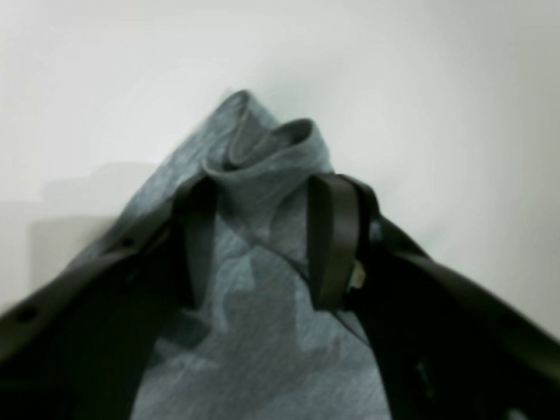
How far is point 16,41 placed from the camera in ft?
0.392

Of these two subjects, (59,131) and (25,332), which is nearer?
(25,332)

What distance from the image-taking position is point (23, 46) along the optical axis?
12.1 centimetres

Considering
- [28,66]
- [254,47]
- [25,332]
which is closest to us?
[25,332]

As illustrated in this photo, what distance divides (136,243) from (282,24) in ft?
0.510

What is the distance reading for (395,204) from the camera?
0.801 feet

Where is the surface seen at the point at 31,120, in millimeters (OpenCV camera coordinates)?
(-100, -36, 125)

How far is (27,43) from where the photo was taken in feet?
0.398

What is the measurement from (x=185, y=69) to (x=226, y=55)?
24 mm

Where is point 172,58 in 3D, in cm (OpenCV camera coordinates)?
(-5.1, -7.2, 15.1)

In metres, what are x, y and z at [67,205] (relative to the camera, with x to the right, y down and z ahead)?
(-0.092, -0.002, 0.134)

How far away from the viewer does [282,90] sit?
0.605 ft

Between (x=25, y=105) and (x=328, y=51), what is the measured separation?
16.2cm

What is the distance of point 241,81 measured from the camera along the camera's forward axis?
0.560 feet

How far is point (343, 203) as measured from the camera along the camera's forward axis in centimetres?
8.8

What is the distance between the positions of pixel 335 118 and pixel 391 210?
0.277 ft

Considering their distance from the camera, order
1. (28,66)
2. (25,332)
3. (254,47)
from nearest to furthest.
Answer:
1. (25,332)
2. (28,66)
3. (254,47)

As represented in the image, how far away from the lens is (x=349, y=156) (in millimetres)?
216

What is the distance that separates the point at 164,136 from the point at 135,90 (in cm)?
2.4

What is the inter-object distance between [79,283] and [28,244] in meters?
0.089

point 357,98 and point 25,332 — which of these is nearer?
point 25,332

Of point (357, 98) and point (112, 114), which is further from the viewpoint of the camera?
point (357, 98)

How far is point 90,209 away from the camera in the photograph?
0.456 ft
